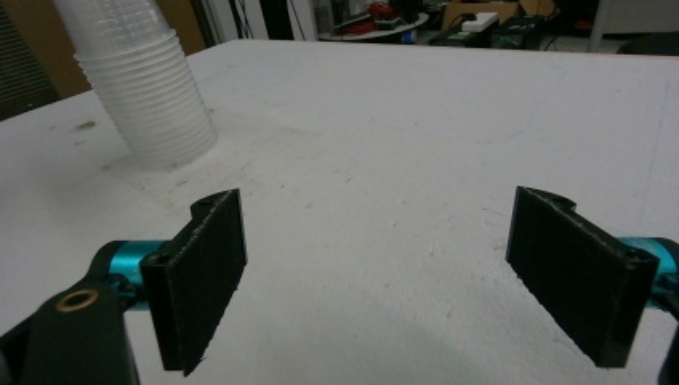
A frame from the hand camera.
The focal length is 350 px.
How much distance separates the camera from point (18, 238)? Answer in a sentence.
Looking through the camera, point (18, 238) is about 9.1 inches away.
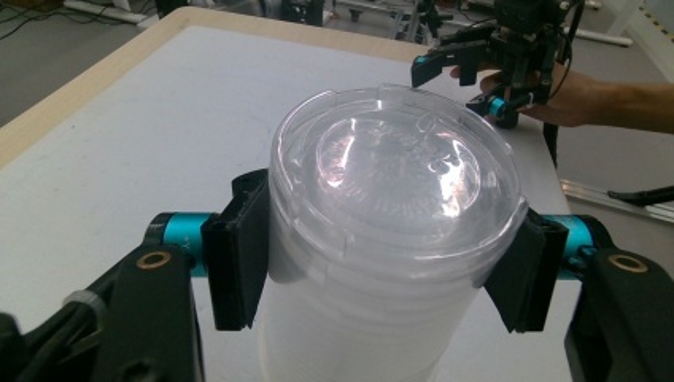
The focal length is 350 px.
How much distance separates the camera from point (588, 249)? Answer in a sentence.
Looking through the camera, point (588, 249) is about 3.1 inches away.
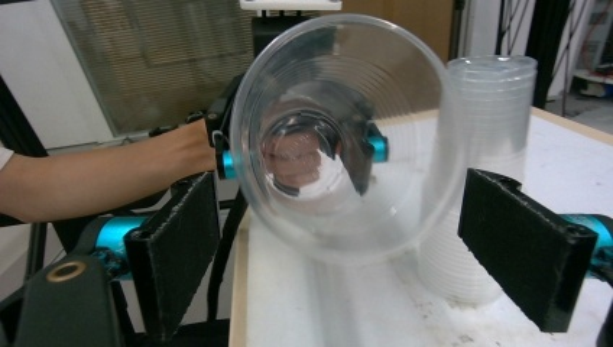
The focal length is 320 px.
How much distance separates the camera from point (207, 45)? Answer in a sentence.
Looking through the camera, point (207, 45) is about 96.3 inches away.
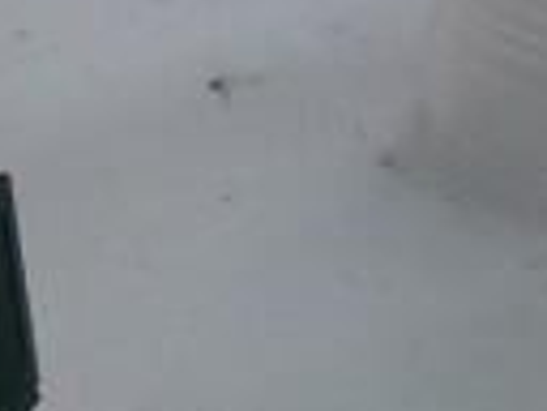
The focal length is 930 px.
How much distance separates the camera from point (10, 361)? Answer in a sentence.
Looking through the camera, point (10, 361) is about 3.7 inches away.
